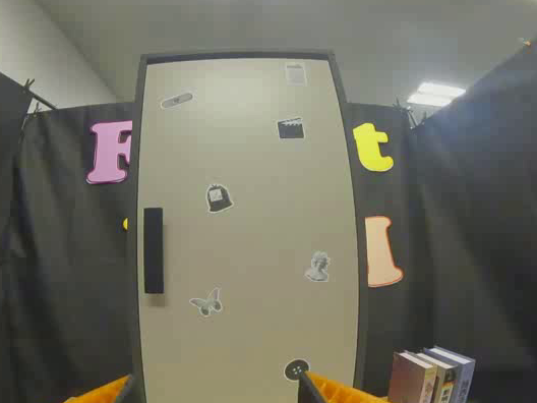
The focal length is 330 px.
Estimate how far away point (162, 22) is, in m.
1.80
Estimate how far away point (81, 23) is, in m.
1.71
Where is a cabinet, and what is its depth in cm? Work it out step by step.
Pixel: (246, 250)
Endpoints: (136, 251), (361, 247)
Span in pixels = sqrt((361 - 136)**2 + (251 - 247)**2) = 225 px
True span ~ 33.8 cm
Depth = focal length * true span / span in pixels = 330 * 33.8 / 225 = 49.6 cm
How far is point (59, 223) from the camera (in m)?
1.27
